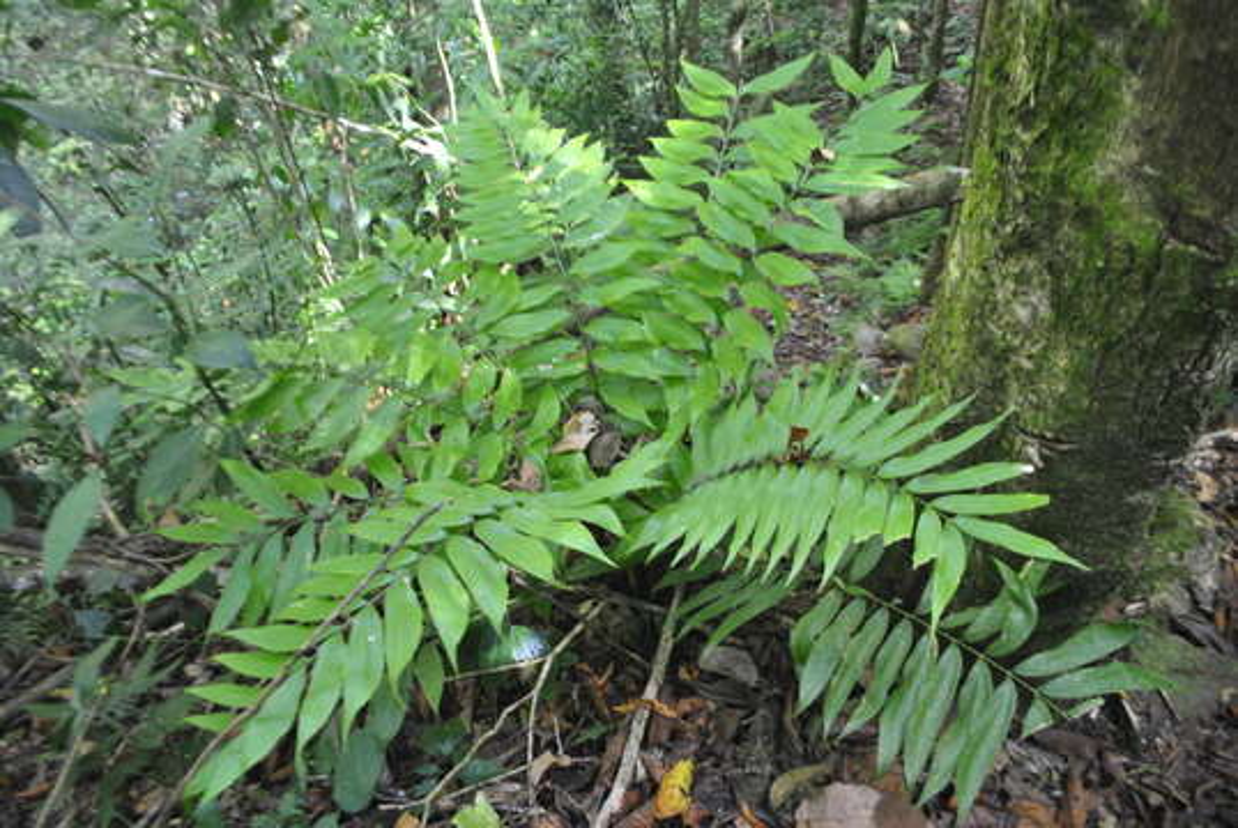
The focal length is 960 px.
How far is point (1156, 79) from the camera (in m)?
1.556
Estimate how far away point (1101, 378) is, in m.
1.752
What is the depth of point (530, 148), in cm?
238.6
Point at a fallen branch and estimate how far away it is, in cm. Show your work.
Location: (900, 198)
Edge pixels: (841, 215), (965, 178)
Size in the image = sqrt((965 - 841)^2 + (215 - 178)^2) = 129 px
Real size: about 37.5 cm
Distance from the camera = focal length * real size / size in the image = 960 * 37.5 / 129 = 279.1 cm
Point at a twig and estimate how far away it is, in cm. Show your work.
Location: (235, 90)
Edge pixels: (60, 58), (419, 127)
Size in the image = sqrt((419 - 60)^2 + (127 - 58)^2) = 366 px
Real size: about 77.1 cm
Distance from the camera = focal length * real size / size in the image = 960 * 77.1 / 366 = 202.2 cm
